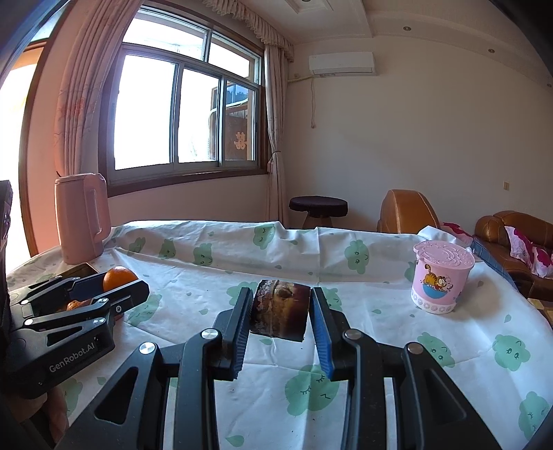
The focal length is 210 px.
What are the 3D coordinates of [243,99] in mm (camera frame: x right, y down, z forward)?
(-383, -1517, 1933)

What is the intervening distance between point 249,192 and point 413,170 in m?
1.807

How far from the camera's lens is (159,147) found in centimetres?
125.5

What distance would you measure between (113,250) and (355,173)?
7.651ft

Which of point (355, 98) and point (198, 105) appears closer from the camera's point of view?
point (198, 105)

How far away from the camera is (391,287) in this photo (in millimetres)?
307

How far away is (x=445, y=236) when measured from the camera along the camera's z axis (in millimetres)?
348

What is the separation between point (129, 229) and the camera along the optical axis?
17.33 inches

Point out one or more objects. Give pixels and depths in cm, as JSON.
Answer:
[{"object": "pink lidded cartoon cup", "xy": [441, 277], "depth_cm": 21.6}]

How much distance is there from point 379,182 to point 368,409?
2.439 m

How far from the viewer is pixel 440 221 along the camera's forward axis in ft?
6.132

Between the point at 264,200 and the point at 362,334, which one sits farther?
the point at 264,200

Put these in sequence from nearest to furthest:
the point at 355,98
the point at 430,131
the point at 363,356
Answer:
the point at 363,356 → the point at 430,131 → the point at 355,98

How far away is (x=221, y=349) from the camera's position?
0.073 meters

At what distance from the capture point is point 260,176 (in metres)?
2.249

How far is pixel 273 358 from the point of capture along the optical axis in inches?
7.44

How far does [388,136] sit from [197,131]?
76.42 inches

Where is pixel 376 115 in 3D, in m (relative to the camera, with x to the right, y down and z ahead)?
(1.079, -1.365, 1.890)
